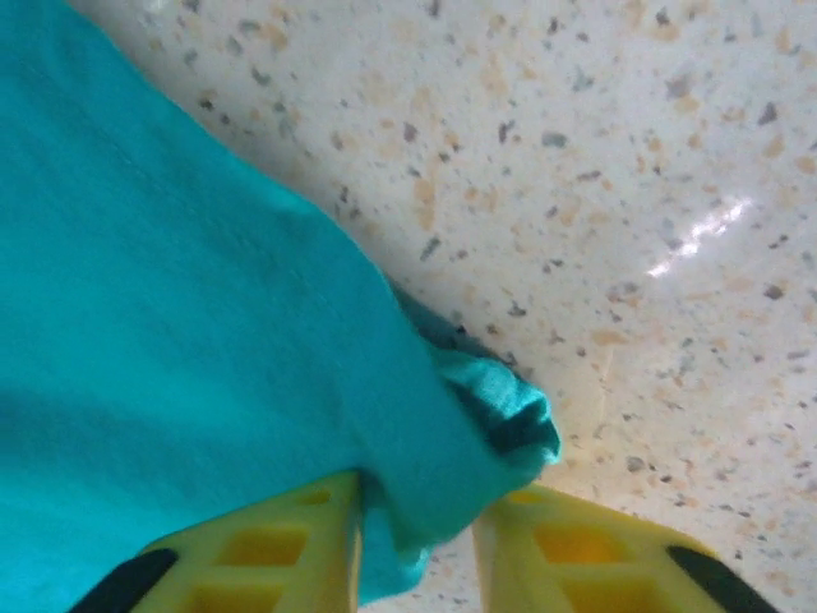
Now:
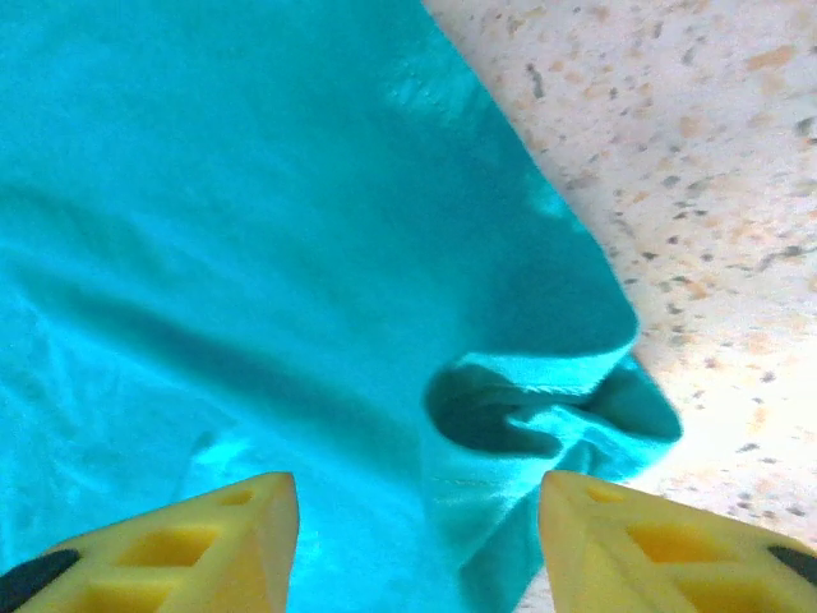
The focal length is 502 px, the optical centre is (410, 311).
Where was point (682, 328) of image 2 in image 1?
[282, 103]
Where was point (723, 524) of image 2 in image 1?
on the gripper
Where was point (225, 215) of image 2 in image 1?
out of view
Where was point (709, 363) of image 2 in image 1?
[334, 141]
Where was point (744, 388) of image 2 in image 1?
[390, 161]
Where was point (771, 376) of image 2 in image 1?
[411, 128]
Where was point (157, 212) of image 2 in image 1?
out of view
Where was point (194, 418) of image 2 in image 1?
out of view
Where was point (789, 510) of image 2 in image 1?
[508, 312]
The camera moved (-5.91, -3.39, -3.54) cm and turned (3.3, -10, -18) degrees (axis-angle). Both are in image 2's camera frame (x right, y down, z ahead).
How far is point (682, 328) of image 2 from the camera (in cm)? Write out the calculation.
In image 1: (282, 103)
Lens distortion: small
Without the rotation = (282, 103) rotated by (-3.3, 10, 18) degrees = (435, 124)
Disparity in x = 435 - 682 = -247 px
Pixels from centre = 435 - 410 = 25 px
Depth = (focal length × move right - pixels from centre × move ahead) / disparity = (502 × (-5.91) - 25 × (-3.54)) / (-247) = (-2966.82 - (-88.5)) / (-247) = -2878.32 / (-247) = 11.7 cm
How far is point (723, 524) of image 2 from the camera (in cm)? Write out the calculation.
In image 1: it moves with the camera, so can't triangulate
Depth by eye ≈ 6.9 cm
